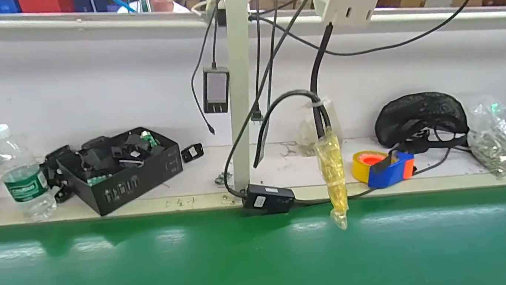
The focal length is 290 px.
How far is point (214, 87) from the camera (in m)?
0.521
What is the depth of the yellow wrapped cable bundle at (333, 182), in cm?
21.9
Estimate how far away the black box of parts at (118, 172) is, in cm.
76.2
